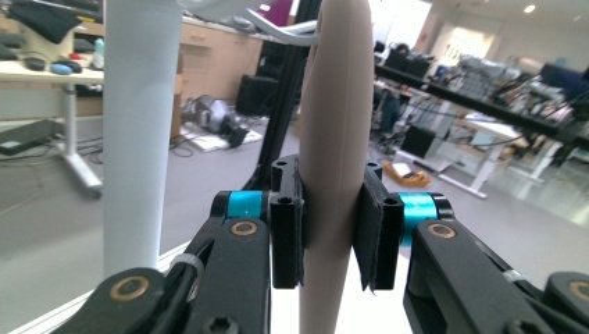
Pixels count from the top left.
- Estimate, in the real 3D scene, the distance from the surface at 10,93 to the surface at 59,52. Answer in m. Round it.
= 0.5
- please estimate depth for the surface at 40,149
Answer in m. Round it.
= 1.8
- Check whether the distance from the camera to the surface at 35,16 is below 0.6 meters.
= No.
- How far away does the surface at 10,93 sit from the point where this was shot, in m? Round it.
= 1.4
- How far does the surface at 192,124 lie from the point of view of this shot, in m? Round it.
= 2.6
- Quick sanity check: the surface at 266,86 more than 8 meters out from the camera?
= No.
